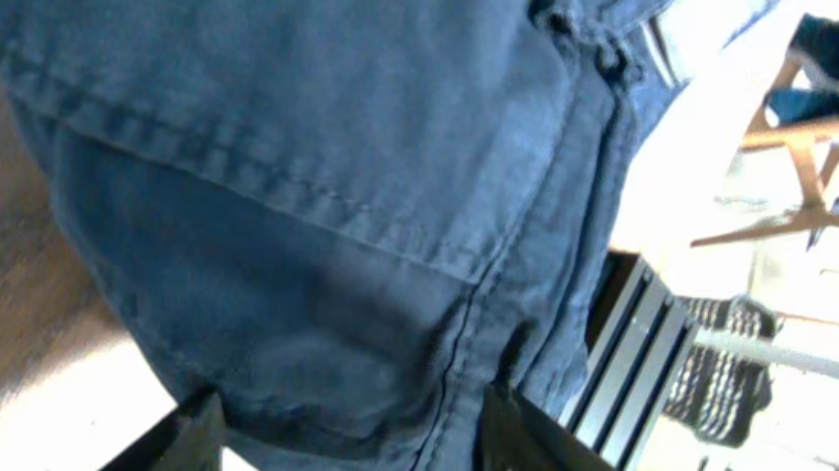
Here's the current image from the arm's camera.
Q1. The clothes at x=327, y=201 — how much sideways and how much up or down to line up?
A1. You point straight at the clothes at x=327, y=201 after moving 0.2 inches to the left and 1.7 inches up.

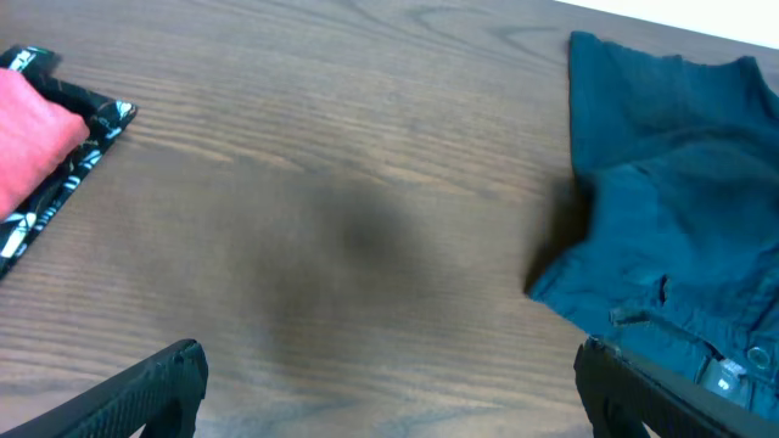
Q2. The red cloth at x=29, y=128 — how much sideways and how much up or down to line up?
A2. You point straight at the red cloth at x=29, y=128 after moving 9.2 inches to the left and 0.6 inches up.

